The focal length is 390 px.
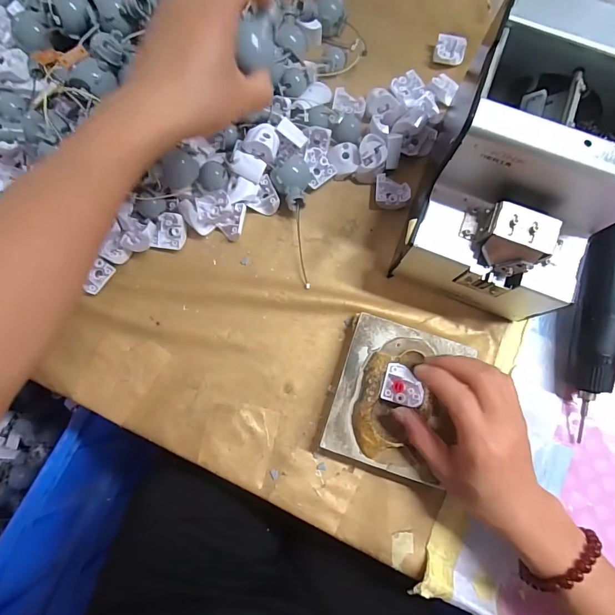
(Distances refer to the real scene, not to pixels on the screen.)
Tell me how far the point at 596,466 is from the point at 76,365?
457mm

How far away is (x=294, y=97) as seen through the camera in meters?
0.39

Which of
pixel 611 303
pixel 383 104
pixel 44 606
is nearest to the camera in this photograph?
pixel 611 303

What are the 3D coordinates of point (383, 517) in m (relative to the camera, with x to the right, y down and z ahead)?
(0.062, 0.171, 0.317)

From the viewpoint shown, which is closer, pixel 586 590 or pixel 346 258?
pixel 586 590

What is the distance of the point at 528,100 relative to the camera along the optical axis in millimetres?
285

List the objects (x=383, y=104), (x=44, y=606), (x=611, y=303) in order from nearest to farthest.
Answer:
(x=611, y=303)
(x=383, y=104)
(x=44, y=606)

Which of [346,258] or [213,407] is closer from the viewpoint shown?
[213,407]

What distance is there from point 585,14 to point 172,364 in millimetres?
402

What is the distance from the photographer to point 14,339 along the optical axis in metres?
0.18

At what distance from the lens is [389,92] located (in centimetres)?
40.1

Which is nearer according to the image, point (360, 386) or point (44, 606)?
point (360, 386)

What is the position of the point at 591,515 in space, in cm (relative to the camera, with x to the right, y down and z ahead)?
(23.6, 17.3, 32.3)

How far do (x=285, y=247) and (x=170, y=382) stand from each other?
16.0cm

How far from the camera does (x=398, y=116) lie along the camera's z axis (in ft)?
1.28

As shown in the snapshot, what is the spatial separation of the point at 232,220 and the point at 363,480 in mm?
259

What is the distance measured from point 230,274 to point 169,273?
0.06m

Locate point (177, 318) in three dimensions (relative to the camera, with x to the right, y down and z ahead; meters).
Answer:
(-0.117, 0.010, 0.350)

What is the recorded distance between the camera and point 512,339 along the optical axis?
13.95 inches

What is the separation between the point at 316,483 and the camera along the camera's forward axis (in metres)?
0.32

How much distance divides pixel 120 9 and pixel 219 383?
325mm

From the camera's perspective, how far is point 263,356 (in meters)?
0.34

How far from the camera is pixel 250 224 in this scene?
1.225 ft
